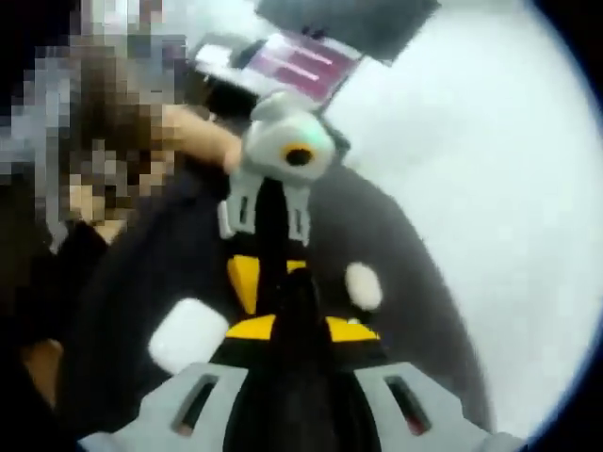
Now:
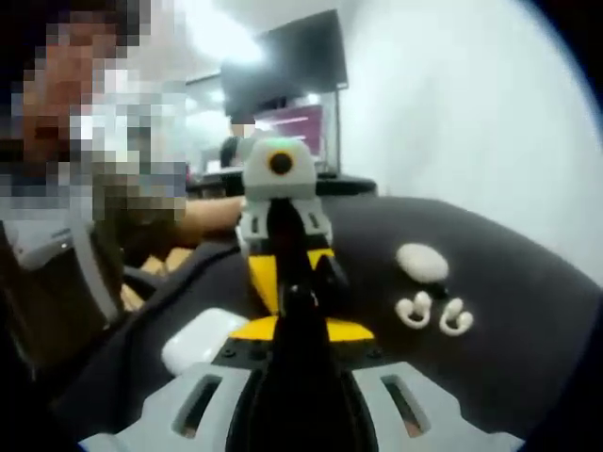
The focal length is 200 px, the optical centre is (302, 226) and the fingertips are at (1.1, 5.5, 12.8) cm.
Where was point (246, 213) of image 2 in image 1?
[237, 187]
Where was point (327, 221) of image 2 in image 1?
[307, 223]
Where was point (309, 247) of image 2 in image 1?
[289, 254]
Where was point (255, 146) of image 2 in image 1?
[282, 124]
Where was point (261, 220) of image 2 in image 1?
[250, 205]
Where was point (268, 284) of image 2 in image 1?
[249, 290]
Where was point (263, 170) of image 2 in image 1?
[276, 153]
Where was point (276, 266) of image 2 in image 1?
[259, 273]
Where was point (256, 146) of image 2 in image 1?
[283, 125]
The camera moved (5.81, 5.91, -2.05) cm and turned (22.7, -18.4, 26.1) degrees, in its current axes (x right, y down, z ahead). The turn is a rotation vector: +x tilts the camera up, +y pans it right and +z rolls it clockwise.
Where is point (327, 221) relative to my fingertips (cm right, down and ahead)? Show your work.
Same point in image 1: (307, 223)
Lens distortion: small
With the camera's turn undone = (307, 223) rotated by (-22.7, 18.4, -26.1) degrees = (393, 288)
Disparity in y = 288 - 221 = 67 px
Pixels from centre = 288 - 226 = 62 px
Depth = (focal length * move down - pixels from centre * move ahead) / disparity = (200 * 5.91 - 62 * (-2.05)) / 67 = (1182 - (-127.1)) / 67 = 1309.1 / 67 = 19.5 cm
Right of the camera = (x - centre x) * depth / focal length = (327 - 302) * 19.5 / 200 = 2.4 cm
Down from the camera = (y - centre y) * depth / focal length = (221 - 226) * 19.5 / 200 = -0.5 cm
Offset = (right, down, depth) - fingertips = (2.4, -0.5, 19.5) - (1.1, 5.5, 12.8) = (1.3, -6.0, 6.7) cm
Between the fingers? no
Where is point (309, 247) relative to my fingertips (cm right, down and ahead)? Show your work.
Same point in image 1: (289, 254)
Lens distortion: small
With the camera's turn undone = (289, 254) rotated by (-22.7, 18.4, -26.1) degrees = (393, 333)
Disparity in y = 333 - 247 = 86 px
Pixels from centre = 333 - 226 = 107 px
Depth = (focal length * move down - pixels from centre * move ahead) / disparity = (200 * 5.91 - 107 * (-2.05)) / 86 = (1182 - (-219.35)) / 86 = 1401.35 / 86 = 16.3 cm
Right of the camera = (x - centre x) * depth / focal length = (309 - 302) * 16.3 / 200 = 0.6 cm
Down from the camera = (y - centre y) * depth / focal length = (247 - 226) * 16.3 / 200 = 1.7 cm
Offset = (right, down, depth) - fingertips = (0.6, 1.7, 16.3) - (1.1, 5.5, 12.8) = (-0.5, -3.8, 3.5) cm
Between the fingers? no
